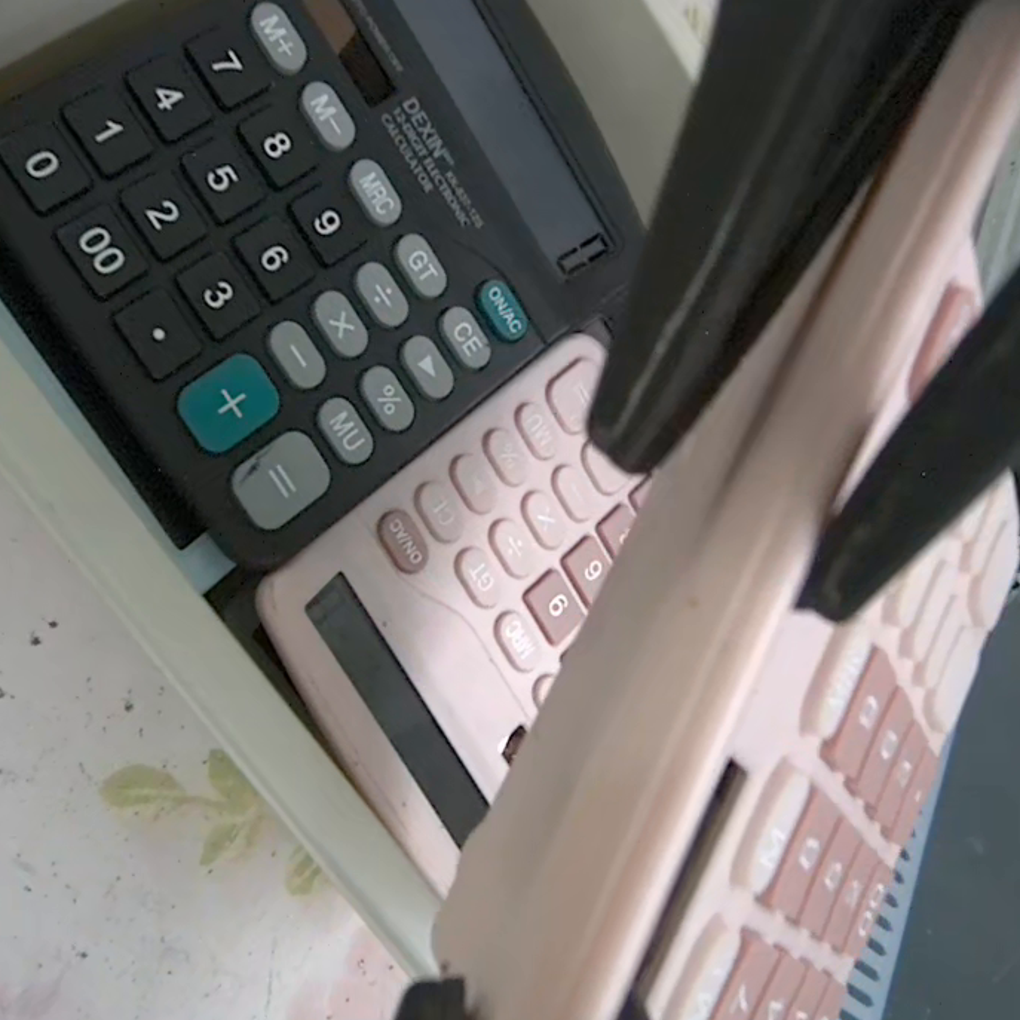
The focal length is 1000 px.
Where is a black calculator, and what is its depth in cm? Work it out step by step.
Position in the image: (300, 214)
Endpoints: (68, 382), (551, 46)
Apparent size = sqrt((551 - 68)^2 + (382 - 46)^2) = 588 px
Physical size: about 15.4 cm
Distance from the camera = focal length * physical size / apparent size = 1000 * 15.4 / 588 = 26.2 cm
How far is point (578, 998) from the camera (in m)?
0.078
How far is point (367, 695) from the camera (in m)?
0.262
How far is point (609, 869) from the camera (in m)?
0.080
